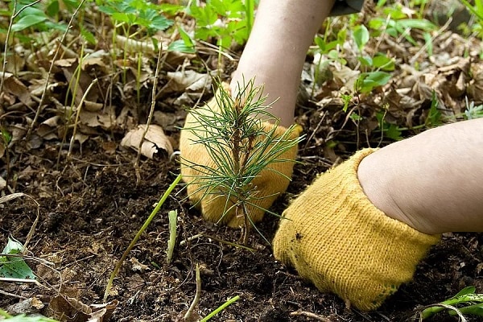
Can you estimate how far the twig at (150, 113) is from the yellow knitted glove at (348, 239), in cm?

About 21.0 cm

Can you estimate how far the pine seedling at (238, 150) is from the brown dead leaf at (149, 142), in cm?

About 20.1 cm

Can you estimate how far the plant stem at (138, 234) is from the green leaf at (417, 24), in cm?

About 66.2 cm

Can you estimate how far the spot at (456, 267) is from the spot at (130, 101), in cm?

About 39.6 cm

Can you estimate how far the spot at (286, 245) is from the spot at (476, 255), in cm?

About 18.6 cm

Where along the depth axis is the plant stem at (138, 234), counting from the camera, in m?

About 0.669 m

